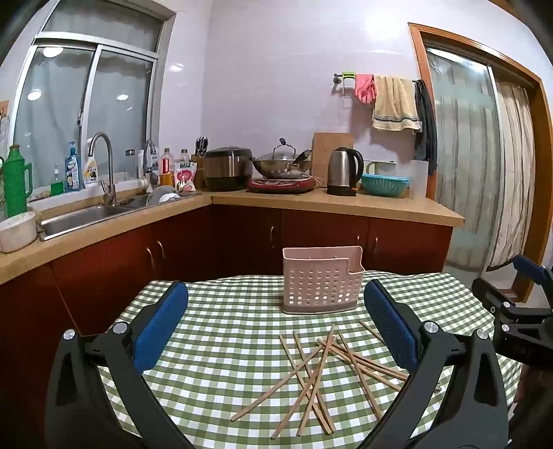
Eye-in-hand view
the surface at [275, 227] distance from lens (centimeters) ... 89.9
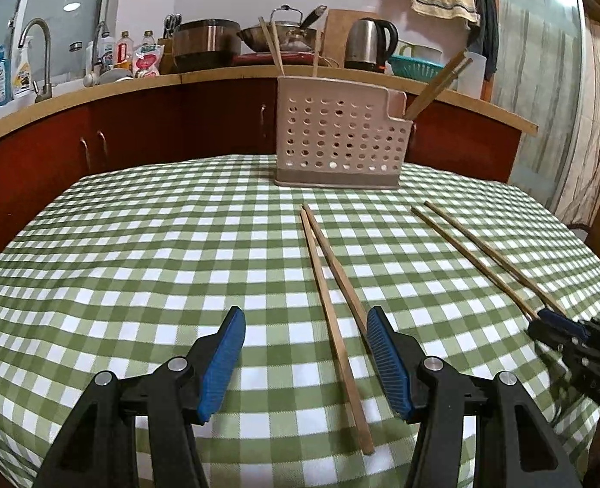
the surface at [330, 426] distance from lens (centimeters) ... 10.9
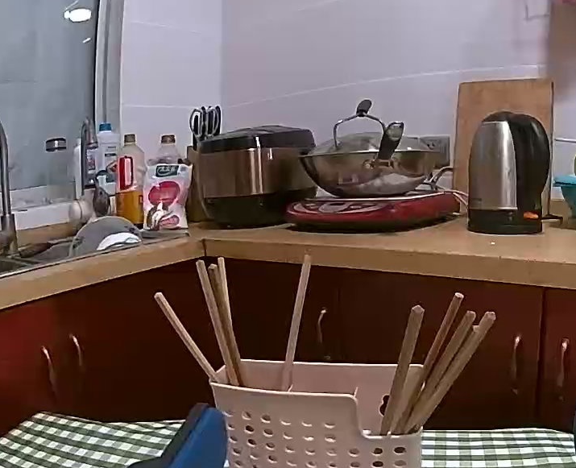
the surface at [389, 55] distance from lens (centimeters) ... 133.6
